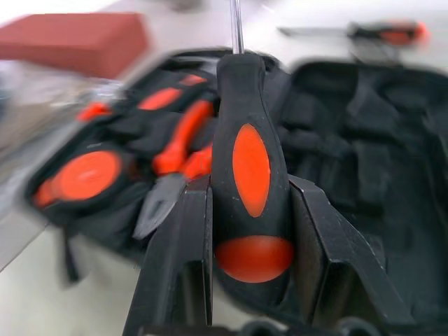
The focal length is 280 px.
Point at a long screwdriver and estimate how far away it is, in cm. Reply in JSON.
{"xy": [250, 178], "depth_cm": 7.7}
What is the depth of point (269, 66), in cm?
27.6
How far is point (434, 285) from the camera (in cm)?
13.2
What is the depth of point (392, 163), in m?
0.184
